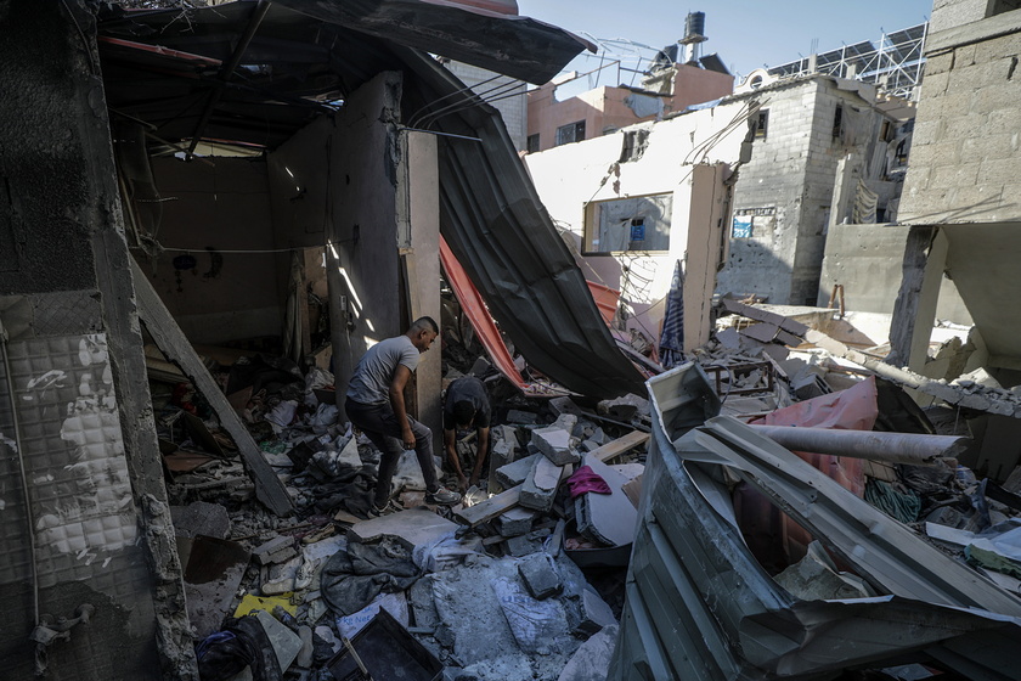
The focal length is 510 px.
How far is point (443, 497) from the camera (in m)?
4.453
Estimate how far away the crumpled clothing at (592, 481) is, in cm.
390.6
